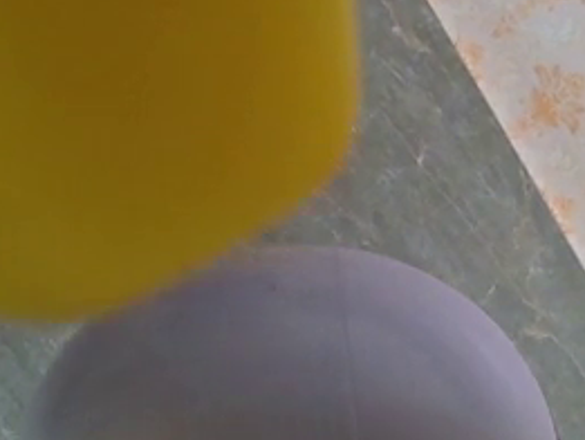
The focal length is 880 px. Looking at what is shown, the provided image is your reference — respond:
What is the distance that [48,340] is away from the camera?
1.326 feet

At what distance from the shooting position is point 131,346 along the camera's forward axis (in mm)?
70

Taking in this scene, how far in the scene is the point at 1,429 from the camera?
0.375 metres

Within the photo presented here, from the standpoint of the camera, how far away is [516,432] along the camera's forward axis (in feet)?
0.237

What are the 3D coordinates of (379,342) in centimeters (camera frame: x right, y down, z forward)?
(0.7, 0.9, 6.9)

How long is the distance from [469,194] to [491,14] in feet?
0.553

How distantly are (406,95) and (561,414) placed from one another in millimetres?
240

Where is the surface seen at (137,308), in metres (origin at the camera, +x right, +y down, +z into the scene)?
(-0.013, 0.007, 0.072)

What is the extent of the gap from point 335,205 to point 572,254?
0.207 meters

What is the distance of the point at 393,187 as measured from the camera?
572 mm

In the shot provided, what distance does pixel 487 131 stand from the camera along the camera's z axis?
0.655 m

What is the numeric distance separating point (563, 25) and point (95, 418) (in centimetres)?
63.3

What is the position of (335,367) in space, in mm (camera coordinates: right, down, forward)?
(3, 11, 68)

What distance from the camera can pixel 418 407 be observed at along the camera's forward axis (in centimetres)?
6.9

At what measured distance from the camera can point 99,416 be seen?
0.069m

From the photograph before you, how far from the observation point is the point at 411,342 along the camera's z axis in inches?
2.74
